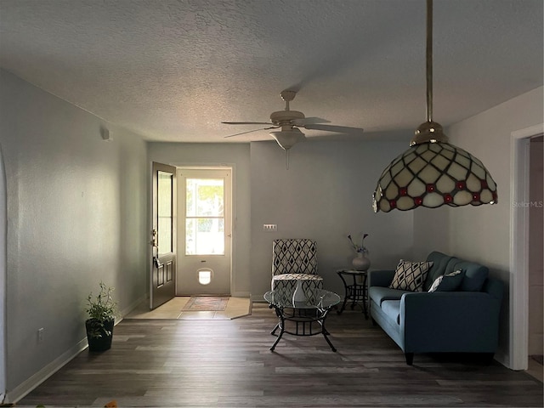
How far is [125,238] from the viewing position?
538 centimetres

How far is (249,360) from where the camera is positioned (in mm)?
3826

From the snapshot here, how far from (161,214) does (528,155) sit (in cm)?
460

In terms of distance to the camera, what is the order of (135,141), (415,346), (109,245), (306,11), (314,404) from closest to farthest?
1. (306,11)
2. (314,404)
3. (415,346)
4. (109,245)
5. (135,141)

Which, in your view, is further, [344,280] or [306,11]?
[344,280]

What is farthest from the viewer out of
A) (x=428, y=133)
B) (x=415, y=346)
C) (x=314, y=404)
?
(x=415, y=346)

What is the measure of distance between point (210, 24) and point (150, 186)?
12.9 ft

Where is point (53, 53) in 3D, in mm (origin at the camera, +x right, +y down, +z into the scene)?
(-1405, -963, 2584)

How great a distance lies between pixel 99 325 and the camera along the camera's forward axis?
4.05m

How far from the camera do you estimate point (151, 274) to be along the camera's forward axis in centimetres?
557

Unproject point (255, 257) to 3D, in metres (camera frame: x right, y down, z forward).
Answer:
(-0.26, 0.83, 6.20)

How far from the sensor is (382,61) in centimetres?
274

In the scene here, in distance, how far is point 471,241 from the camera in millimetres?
4422

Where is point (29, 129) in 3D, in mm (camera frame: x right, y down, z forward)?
(-1928, -591, 3199)

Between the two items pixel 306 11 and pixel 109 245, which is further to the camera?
pixel 109 245

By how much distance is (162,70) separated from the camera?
2.90 metres

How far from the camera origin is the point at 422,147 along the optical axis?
3.72ft

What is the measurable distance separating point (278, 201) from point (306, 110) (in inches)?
90.2

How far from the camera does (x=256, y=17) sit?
81.9 inches

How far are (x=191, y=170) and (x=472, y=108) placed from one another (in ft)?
14.5

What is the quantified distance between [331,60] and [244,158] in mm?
3871

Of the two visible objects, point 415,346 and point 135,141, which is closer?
point 415,346

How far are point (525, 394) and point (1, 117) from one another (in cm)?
448
